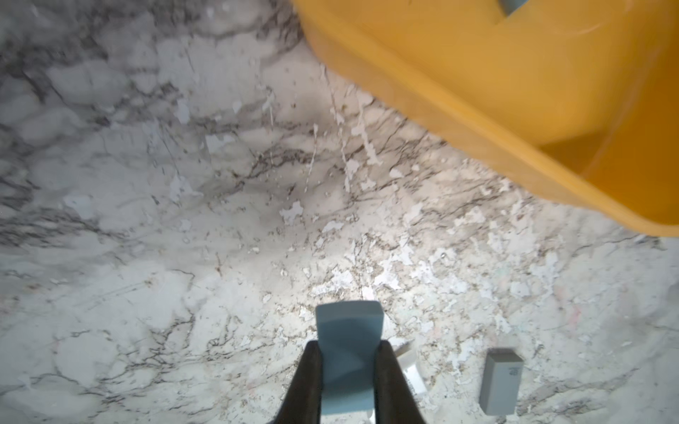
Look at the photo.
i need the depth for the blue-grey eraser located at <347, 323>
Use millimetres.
85 mm

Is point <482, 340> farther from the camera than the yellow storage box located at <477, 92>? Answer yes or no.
Yes

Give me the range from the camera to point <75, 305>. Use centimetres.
15.4 cm

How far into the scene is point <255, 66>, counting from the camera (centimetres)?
14.0 cm

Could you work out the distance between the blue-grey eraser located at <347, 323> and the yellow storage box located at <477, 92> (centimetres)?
15.3 cm

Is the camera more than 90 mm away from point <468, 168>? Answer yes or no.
Yes

